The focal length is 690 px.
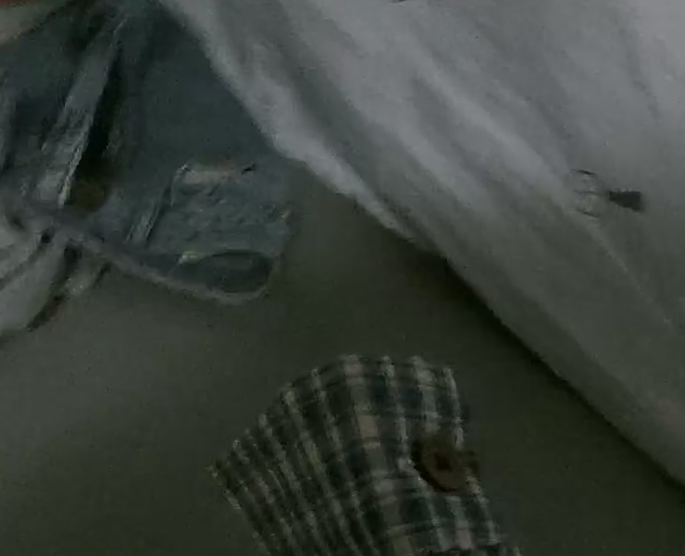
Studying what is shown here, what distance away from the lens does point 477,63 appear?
408 millimetres

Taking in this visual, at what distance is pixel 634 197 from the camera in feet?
1.240

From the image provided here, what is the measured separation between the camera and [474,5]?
39.4 cm

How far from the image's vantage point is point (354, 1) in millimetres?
441

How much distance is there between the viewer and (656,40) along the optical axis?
33.6 cm

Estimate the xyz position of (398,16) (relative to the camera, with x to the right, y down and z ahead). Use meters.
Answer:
(0.029, -0.171, 0.427)

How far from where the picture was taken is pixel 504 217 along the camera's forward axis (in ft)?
1.429

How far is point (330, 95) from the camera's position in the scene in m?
0.481

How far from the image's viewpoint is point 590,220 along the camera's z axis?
0.401 meters
